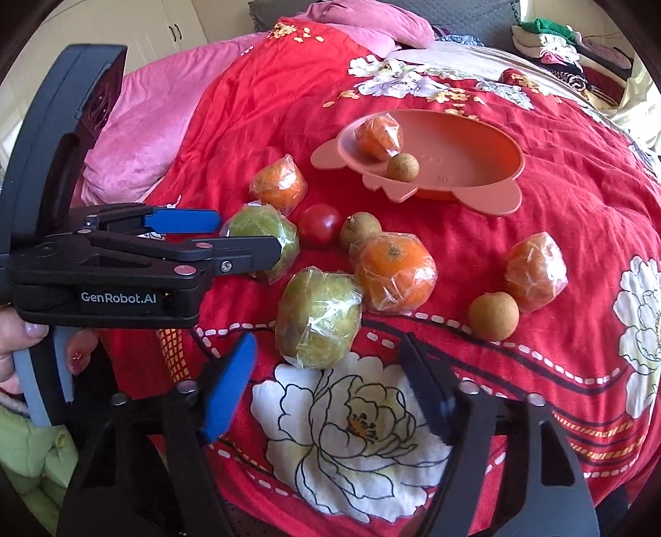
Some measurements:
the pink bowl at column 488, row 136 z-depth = 0.165m
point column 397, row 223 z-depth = 0.158m
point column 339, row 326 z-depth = 0.112m
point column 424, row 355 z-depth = 0.089m
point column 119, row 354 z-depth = 0.154m
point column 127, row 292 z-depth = 0.063m
